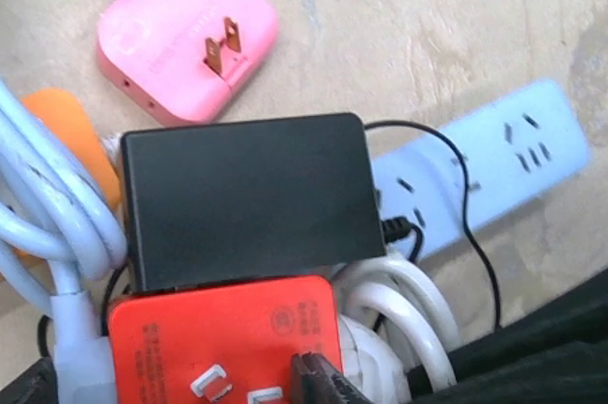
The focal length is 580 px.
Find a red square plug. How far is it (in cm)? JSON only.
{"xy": [208, 344], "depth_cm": 14.5}
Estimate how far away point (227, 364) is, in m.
0.15
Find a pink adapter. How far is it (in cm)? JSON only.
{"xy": [188, 27], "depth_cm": 22.4}
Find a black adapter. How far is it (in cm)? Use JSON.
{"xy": [247, 193], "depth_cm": 15.8}
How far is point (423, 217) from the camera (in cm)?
22.9
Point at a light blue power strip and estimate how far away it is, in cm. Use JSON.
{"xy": [522, 142], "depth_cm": 24.3}
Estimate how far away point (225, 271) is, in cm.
15.2
